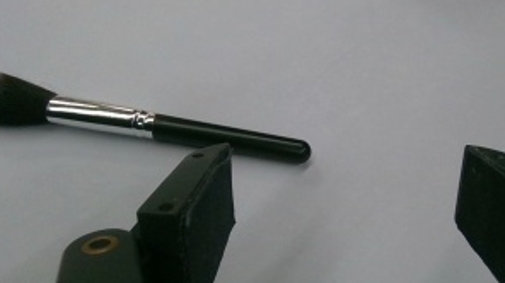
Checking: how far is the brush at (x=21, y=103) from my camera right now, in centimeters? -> roughly 16.7 centimeters
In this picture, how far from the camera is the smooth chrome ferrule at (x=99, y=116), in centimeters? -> roughly 17.2 centimeters
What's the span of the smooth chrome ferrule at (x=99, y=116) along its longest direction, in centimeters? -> roughly 4.8 centimeters
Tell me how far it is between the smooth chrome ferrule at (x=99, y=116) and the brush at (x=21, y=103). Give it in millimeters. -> roughly 34 millimeters
